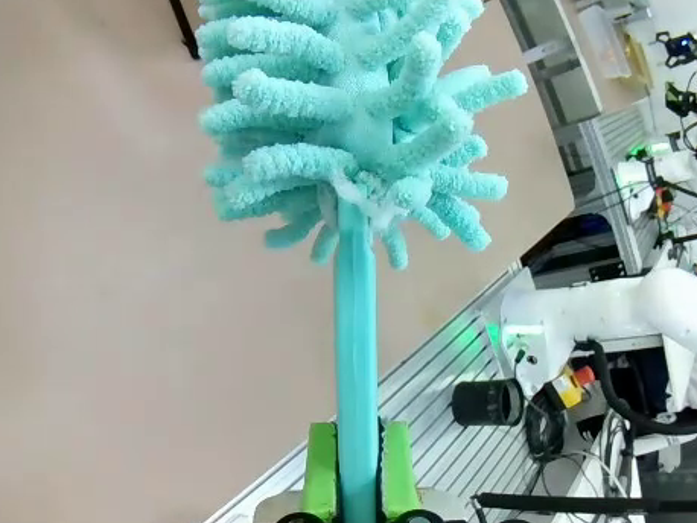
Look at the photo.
### closer one? the spot at column 99, row 31 / the duster at column 341, row 88
a: the spot at column 99, row 31 b: the duster at column 341, row 88
b

### i need the depth for the spot at column 233, row 104
a: 21 cm b: 12 cm
b

### is the spot at column 134, row 277 behind the spot at column 248, row 46 depth-wise
a: Yes b: No
a

### camera to the spot at column 394, row 38 distance pls
a: 11 cm b: 30 cm c: 18 cm
a

### Let me know the depth of the spot at column 641, row 73.
a: 25 cm b: 248 cm c: 116 cm d: 54 cm
b

### At what distance from the camera does the spot at column 292, row 338 appear?
a: 22 cm b: 34 cm c: 14 cm d: 53 cm
d

### Tell me the distance between the spot at column 99, row 31 and the duster at column 341, row 88.
a: 43 cm b: 80 cm c: 147 cm
a

